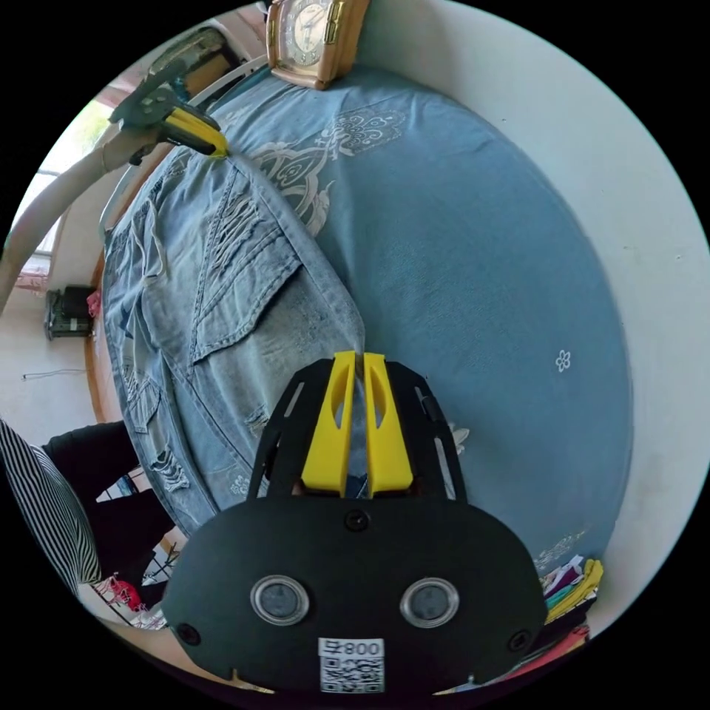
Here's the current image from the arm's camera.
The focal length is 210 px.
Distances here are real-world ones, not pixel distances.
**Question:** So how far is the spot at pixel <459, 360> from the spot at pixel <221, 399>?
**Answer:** It's about 26.0 cm.

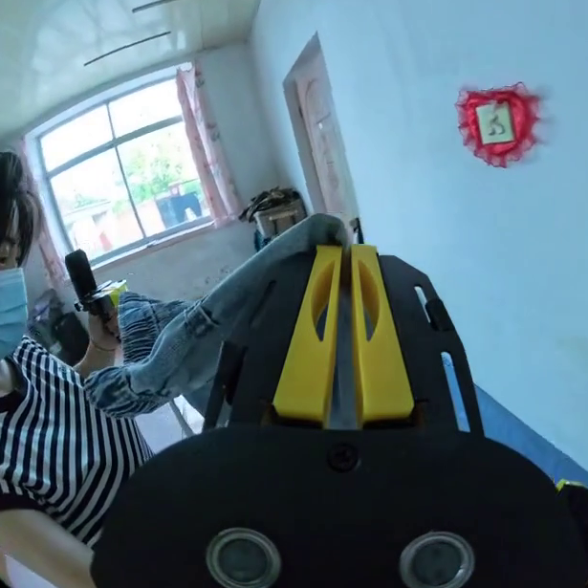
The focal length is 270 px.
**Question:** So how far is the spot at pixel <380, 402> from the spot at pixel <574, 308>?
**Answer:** It's about 83.3 cm.

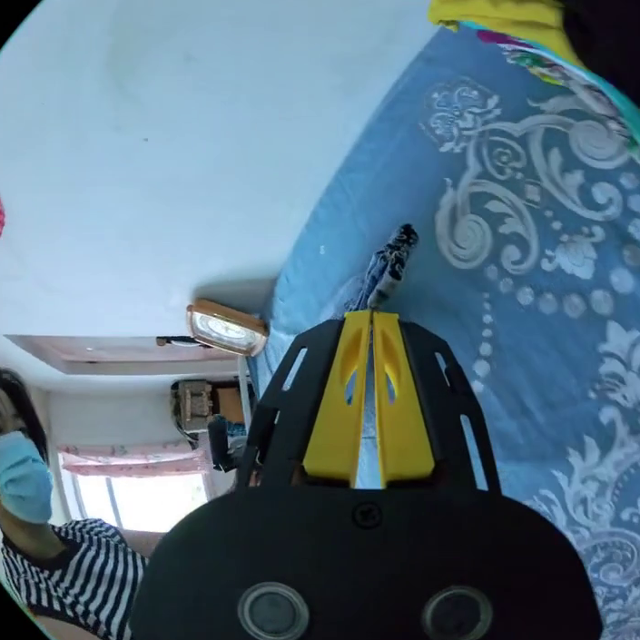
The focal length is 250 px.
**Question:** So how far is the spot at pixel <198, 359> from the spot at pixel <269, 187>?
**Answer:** It's about 199.2 cm.

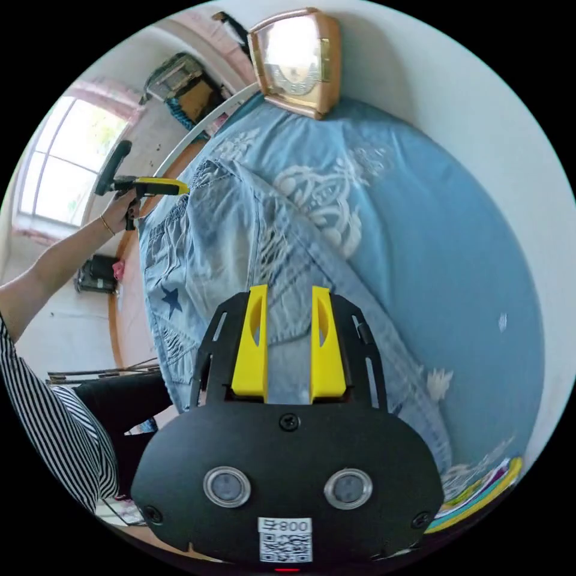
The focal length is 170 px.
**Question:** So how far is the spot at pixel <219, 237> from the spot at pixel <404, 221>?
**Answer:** It's about 34.1 cm.

